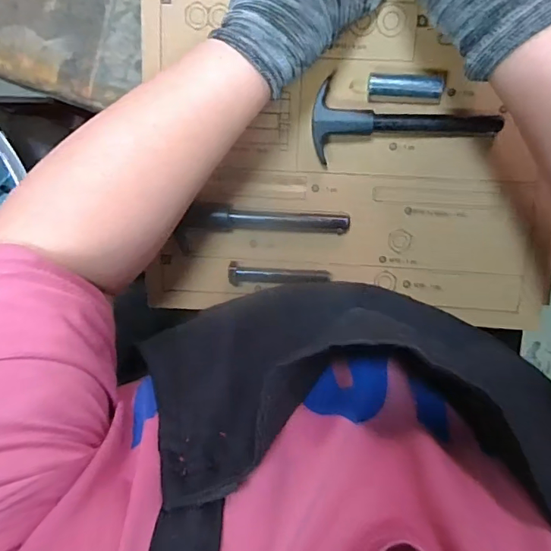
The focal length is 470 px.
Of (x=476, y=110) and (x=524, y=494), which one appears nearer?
(x=524, y=494)

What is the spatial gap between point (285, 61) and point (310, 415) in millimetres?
198

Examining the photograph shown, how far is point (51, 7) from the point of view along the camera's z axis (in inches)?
13.89

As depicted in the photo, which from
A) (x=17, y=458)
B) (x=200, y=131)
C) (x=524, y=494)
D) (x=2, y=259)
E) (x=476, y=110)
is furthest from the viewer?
(x=476, y=110)

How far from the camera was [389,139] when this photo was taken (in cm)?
34.0

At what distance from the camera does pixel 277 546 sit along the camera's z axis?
17.6 centimetres

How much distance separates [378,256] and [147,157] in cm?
18.8

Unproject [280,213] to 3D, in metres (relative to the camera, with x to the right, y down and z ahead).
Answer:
(0.004, -0.046, 0.352)

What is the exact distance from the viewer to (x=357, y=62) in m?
0.334

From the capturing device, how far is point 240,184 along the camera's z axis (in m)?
0.350

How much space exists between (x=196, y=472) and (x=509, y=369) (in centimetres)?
21.0

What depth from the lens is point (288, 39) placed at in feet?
0.885

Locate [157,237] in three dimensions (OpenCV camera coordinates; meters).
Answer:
(-0.071, -0.023, 0.285)

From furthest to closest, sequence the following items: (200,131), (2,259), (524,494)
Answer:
(200,131) → (2,259) → (524,494)

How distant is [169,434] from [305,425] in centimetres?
6.0

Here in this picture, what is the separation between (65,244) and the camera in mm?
247

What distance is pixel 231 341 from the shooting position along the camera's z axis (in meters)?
0.255

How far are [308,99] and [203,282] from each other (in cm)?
15.7

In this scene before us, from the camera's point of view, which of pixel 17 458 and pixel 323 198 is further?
pixel 323 198

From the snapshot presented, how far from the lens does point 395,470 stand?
211 millimetres

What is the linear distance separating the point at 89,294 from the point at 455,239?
25.6 cm

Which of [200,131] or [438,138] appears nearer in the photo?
[200,131]

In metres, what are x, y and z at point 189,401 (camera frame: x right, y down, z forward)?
(-0.040, 0.059, 0.221)
